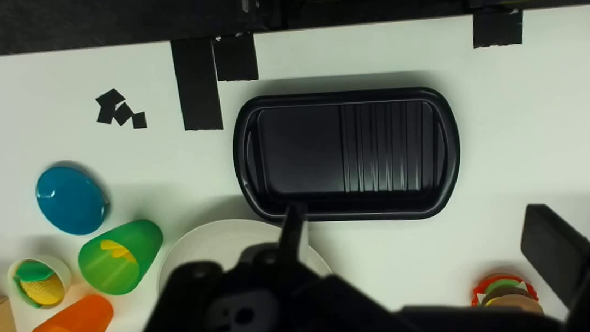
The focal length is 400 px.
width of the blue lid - 4 inches.
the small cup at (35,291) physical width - 3 inches.
